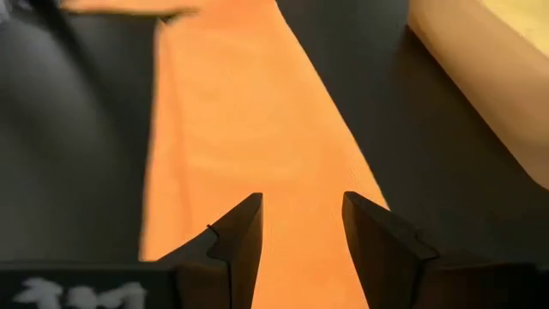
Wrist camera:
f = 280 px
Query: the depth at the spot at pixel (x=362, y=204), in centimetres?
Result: 9.1 centimetres, roughly.
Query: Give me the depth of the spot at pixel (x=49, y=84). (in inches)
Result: 11.8 inches.
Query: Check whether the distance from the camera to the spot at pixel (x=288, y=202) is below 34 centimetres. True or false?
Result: true
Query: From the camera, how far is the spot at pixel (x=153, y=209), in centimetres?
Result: Estimated at 19.7 centimetres.
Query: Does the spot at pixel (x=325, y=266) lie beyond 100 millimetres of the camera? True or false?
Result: true
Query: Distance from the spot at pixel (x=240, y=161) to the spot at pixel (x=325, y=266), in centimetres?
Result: Looks like 9.6 centimetres.
